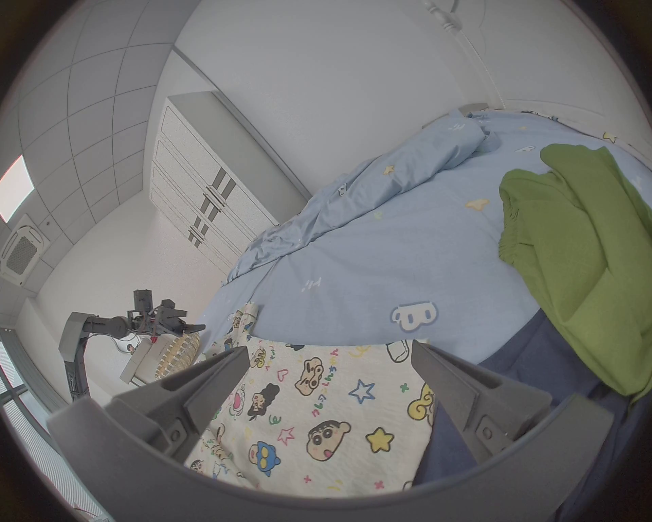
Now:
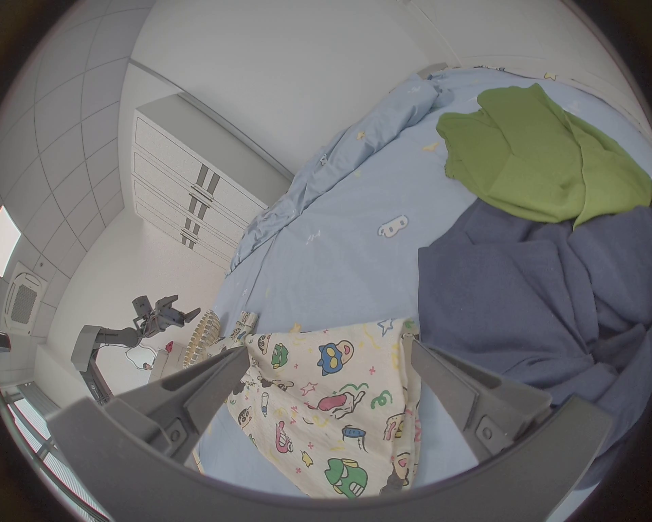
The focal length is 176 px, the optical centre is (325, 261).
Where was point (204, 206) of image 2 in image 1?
[215, 209]
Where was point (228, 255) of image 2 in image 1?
[231, 262]
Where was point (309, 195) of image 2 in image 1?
[319, 227]
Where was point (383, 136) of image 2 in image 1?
[415, 176]
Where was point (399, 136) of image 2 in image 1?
[433, 178]
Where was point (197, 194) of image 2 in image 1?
[211, 195]
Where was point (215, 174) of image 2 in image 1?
[231, 180]
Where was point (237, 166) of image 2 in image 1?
[255, 175]
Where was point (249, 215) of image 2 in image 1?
[258, 228]
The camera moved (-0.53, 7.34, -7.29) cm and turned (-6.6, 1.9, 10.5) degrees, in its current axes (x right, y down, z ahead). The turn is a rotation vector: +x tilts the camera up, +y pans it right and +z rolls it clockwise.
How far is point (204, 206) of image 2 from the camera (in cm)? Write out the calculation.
Same point in image 1: (215, 209)
Lens distortion: too large to triangulate
Estimated depth ≈ 145.4 cm
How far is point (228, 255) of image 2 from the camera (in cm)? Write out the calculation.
Same point in image 1: (231, 262)
Lens distortion: too large to triangulate
Estimated depth ≈ 207.3 cm
